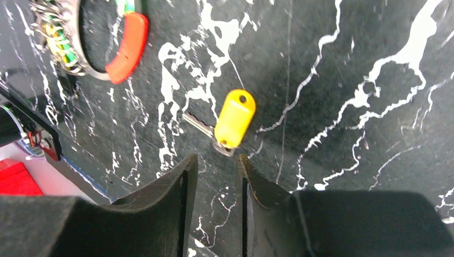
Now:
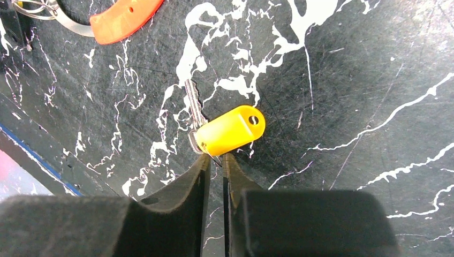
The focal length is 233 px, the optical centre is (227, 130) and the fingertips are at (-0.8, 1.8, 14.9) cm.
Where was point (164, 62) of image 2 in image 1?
[153, 87]
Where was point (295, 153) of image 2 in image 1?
[249, 137]
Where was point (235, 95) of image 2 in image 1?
[200, 102]
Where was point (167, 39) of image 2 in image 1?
[152, 72]
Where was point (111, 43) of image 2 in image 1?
[121, 81]
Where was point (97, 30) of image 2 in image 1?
[111, 74]
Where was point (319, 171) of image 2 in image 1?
[269, 148]
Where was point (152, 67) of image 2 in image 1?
[148, 93]
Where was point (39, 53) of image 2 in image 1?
[82, 98]
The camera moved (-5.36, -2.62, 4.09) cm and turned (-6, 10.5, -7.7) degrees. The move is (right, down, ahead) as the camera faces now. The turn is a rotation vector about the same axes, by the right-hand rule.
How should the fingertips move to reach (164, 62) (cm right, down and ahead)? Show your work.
In image 1: (153, 87)
Lens distortion: small
Corrected for the turn = (153, 87) rotated by (6, -10.5, 7.7) degrees = (109, 43)
Shift in x = 109 - 164 = -55 px
Pixels from centre = 109 - 227 = -118 px
Depth = (focal length · move right - pixels from centre · move ahead) / shift = (233 · (-5.36) - (-118) · 4.09) / (-55) = (-1248.88 - (-482.62)) / (-55) = -766.26 / (-55) = 13.9 cm
Right of the camera = (x - centre x) · depth / focal length = (164 - 227) · 13.9 / 233 = -3.8 cm
Down from the camera = (y - centre y) · depth / focal length = (62 - 130) · 13.9 / 233 = -4.1 cm
Offset = (right, down, depth) - fingertips = (-3.8, -4.1, 13.9) - (-0.8, 1.8, 14.9) = (-3.0, -5.9, -1.0) cm
Is that point where the fingertips would close? no
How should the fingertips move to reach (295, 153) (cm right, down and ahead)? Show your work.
In image 1: (249, 137)
Lens distortion: small
Corrected for the turn = (249, 137) rotated by (6, -10.5, 7.7) degrees = (207, 113)
Shift in x = 207 - 295 = -88 px
Pixels from centre = 207 - 227 = -20 px
Depth = (focal length · move right - pixels from centre · move ahead) / shift = (233 · (-5.36) - (-20) · 4.09) / (-88) = (-1248.88 - (-81.8)) / (-88) = -1167.08 / (-88) = 13.3 cm
Right of the camera = (x - centre x) · depth / focal length = (295 - 227) · 13.3 / 233 = 3.9 cm
Down from the camera = (y - centre y) · depth / focal length = (153 - 130) · 13.3 / 233 = 1.3 cm
Offset = (right, down, depth) - fingertips = (3.9, 1.3, 13.3) - (-0.8, 1.8, 14.9) = (4.7, -0.5, -1.6) cm
Is that point where the fingertips would close? maybe
